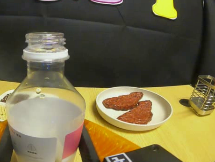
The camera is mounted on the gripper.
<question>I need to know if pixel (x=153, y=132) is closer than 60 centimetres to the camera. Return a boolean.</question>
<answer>True</answer>
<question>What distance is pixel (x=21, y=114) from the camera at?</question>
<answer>Around 8.7 centimetres</answer>
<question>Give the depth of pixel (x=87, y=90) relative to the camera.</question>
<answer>Around 45.5 centimetres</answer>
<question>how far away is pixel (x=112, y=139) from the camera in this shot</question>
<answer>Around 11.8 centimetres</answer>
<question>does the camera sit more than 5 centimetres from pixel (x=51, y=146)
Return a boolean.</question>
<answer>True</answer>
